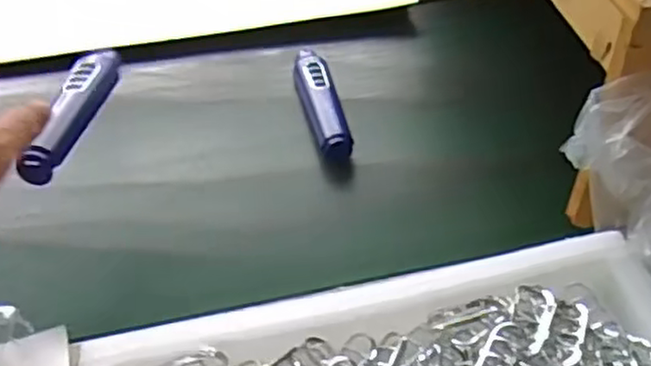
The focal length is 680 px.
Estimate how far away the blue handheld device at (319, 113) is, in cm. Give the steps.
Opposite edges: (301, 50), (340, 162)
Physical size ≈ 12.0 cm
Size in the image = √((340 - 301)² + (162 - 50)²) = 119 px
Distance = focal length × physical size / size in the image = 680 × 12.0 / 119 = 68.6 cm
